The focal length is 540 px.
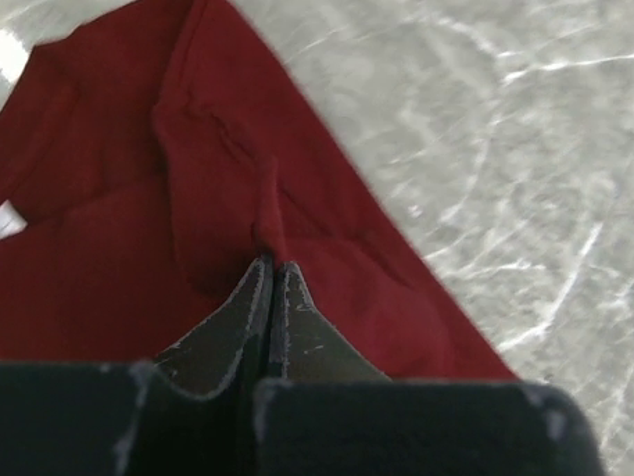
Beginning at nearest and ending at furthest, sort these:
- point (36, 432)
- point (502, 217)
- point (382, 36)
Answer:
point (36, 432), point (382, 36), point (502, 217)

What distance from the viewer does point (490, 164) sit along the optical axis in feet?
1.205

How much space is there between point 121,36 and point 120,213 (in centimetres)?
8.5

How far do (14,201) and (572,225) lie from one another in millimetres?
368

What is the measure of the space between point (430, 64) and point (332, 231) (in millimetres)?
129

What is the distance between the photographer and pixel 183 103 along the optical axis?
26.3cm

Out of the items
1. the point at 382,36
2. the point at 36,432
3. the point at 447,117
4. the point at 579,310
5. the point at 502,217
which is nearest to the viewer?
the point at 36,432

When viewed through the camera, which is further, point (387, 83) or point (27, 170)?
point (387, 83)

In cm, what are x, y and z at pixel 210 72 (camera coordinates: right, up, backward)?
(-5.4, 8.3, -26.8)

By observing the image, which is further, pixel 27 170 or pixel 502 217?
pixel 502 217

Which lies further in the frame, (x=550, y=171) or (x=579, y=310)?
(x=579, y=310)

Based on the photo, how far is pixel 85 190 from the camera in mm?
254

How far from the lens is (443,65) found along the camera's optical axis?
341mm

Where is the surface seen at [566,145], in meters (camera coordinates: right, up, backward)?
(0.182, 0.068, -0.397)

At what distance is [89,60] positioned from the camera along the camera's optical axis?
24.7cm

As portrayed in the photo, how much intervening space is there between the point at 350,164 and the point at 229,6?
105 mm

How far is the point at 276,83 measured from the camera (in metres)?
0.281

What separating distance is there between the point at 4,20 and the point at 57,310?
13.4cm

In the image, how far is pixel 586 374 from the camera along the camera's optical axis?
1.421 feet

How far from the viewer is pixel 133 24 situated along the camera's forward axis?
0.255m

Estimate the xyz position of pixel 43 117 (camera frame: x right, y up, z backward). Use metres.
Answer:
(-0.127, 0.056, -0.244)

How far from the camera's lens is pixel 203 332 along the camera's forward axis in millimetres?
94

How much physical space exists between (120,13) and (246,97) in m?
0.073
